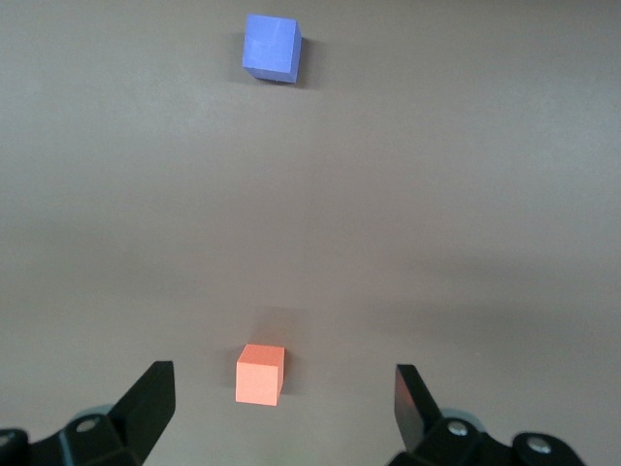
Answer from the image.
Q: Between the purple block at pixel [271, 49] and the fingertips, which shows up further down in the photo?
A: The fingertips.
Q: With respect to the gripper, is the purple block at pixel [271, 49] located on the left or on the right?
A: Left.
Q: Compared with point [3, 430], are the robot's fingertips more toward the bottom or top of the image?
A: Top.
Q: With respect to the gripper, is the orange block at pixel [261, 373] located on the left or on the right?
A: Left.
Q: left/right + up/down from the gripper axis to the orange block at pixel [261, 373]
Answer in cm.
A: 5.9cm left, 18.0cm down.
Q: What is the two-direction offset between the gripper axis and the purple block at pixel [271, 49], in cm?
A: 3.6cm left, 24.7cm up.
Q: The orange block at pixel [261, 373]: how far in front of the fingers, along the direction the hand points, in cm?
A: 35.2cm.
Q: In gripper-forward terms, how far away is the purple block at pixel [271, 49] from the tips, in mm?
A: 313mm.
